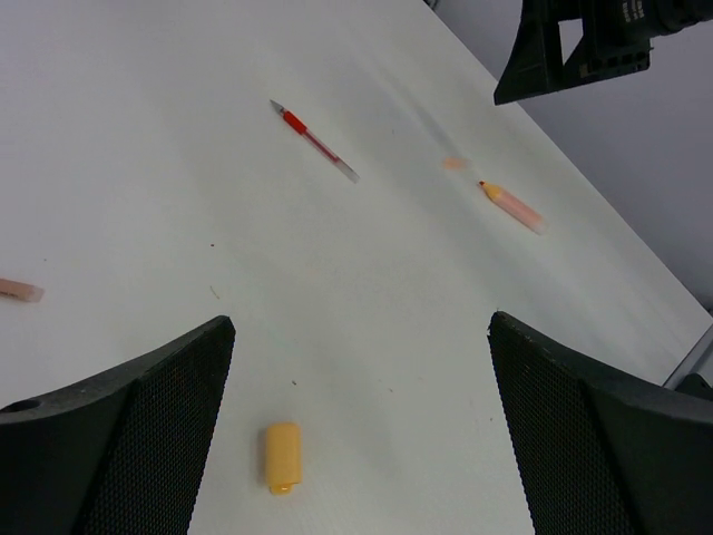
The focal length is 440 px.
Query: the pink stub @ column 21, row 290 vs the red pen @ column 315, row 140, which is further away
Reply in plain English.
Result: Measured from the camera, the farther of the pink stub @ column 21, row 290 and the red pen @ column 315, row 140 is the red pen.
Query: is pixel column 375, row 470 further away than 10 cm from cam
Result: Yep
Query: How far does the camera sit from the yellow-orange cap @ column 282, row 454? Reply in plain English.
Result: The range from the camera to the yellow-orange cap @ column 282, row 454 is 29 cm.
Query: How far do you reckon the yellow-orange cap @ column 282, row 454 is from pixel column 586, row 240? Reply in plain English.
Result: A straight line from the yellow-orange cap @ column 282, row 454 to pixel column 586, row 240 would be 48 cm long.
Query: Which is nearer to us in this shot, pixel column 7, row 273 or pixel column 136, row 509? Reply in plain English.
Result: Measured from the camera, the closer of pixel column 7, row 273 and pixel column 136, row 509 is pixel column 136, row 509.
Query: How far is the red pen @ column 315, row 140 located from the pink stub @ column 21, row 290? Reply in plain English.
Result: The 3D distance between the red pen @ column 315, row 140 and the pink stub @ column 21, row 290 comes to 30 cm.
